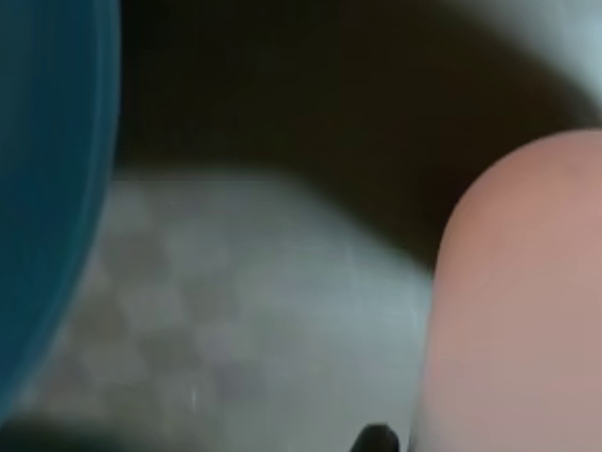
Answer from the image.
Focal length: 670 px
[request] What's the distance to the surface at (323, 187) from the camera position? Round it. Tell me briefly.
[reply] About 5 inches from the camera.
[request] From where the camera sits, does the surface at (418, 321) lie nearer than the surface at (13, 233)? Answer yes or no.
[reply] No.
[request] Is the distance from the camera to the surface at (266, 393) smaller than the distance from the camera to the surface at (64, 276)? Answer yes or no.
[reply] No.
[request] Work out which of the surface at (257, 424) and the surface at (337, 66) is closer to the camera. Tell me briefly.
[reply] Looks like the surface at (337, 66).
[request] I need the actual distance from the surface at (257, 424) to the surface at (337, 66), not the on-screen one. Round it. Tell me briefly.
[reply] Around 4 inches, point to point.
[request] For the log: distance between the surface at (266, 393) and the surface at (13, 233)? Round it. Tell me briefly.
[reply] ~3 inches
